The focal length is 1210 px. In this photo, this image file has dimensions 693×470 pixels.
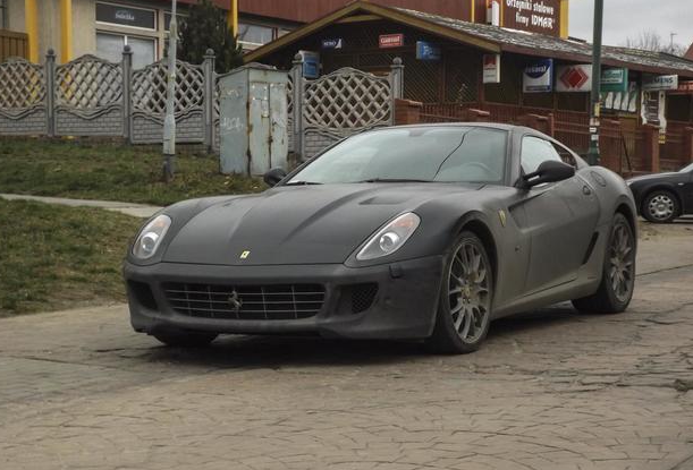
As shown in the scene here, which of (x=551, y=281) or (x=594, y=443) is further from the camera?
(x=551, y=281)

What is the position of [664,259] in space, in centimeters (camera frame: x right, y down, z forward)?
(356, 28, 1356)

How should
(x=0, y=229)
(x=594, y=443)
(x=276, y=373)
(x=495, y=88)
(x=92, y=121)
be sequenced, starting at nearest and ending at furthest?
1. (x=594, y=443)
2. (x=276, y=373)
3. (x=0, y=229)
4. (x=92, y=121)
5. (x=495, y=88)

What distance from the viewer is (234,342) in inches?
288

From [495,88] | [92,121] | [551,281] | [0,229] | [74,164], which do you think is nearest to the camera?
[551,281]

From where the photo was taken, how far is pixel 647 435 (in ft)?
15.2

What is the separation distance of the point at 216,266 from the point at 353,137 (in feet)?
6.96

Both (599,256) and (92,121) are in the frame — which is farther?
(92,121)

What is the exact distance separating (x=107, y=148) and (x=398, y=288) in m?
17.2

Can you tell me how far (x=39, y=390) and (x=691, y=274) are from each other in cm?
753

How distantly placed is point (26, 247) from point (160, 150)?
1221 centimetres

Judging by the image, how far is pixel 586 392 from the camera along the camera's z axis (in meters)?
5.50

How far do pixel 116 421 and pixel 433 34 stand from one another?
26.3 meters

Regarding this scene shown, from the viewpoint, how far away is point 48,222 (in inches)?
477

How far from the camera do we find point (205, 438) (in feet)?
15.4

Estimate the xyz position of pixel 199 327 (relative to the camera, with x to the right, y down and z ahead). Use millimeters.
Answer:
(-778, 491, 6392)

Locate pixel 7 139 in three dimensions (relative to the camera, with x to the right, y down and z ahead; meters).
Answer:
(-6.98, -1.96, 24.97)

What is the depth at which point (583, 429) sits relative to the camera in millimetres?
4724

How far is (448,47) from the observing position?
31.4 m

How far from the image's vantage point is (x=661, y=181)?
21.5 metres

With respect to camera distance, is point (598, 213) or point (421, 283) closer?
point (421, 283)

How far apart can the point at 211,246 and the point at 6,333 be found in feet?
6.76

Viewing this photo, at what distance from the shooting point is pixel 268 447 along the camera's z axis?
453 centimetres
